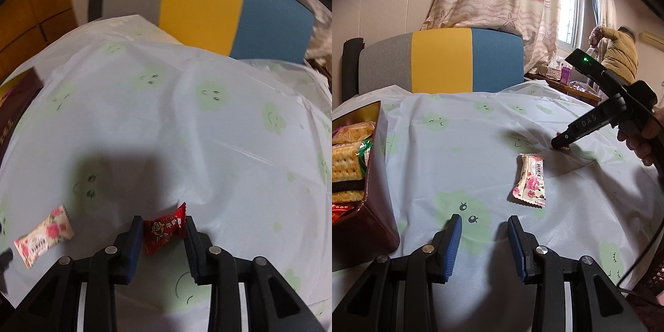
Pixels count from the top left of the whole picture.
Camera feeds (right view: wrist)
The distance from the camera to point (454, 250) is 9 centimeters.
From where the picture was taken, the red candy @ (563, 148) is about 25 centimeters away.
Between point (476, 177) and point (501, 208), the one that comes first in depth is point (501, 208).
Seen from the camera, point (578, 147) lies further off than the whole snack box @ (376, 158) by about 16 centimeters.
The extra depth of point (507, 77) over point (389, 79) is 28 centimeters.
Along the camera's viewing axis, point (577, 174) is 20 centimeters out.
